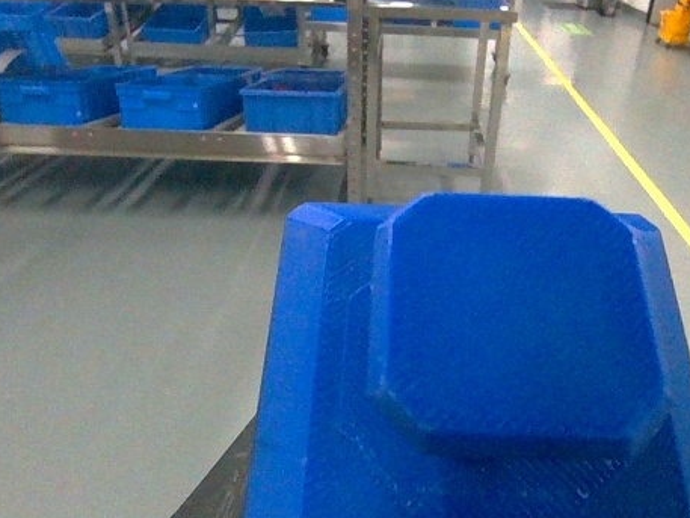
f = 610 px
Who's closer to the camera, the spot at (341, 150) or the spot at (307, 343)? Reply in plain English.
From the camera's viewpoint, the closer of the spot at (341, 150) and the spot at (307, 343) is the spot at (307, 343).

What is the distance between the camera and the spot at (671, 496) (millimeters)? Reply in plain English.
The camera depth at the spot at (671, 496) is 60 millimeters.

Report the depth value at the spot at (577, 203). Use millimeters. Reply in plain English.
Measured from the camera, the spot at (577, 203) is 67 millimeters away.

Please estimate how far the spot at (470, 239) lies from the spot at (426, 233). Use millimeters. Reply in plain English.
The real-world distance between the spot at (470, 239) and the spot at (426, 233) is approximately 5 millimeters.

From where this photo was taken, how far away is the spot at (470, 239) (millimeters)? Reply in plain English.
The spot at (470, 239) appears at a camera distance of 63 millimeters.

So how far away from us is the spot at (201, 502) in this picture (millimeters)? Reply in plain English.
Looking through the camera, the spot at (201, 502) is about 70 millimeters away.

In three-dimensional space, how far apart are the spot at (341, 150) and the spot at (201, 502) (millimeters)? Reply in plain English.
Straight-line distance, the spot at (341, 150) to the spot at (201, 502): 2144 millimeters.

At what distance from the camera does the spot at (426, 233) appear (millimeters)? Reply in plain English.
From the viewpoint of this photo, the spot at (426, 233) is 62 millimeters away.

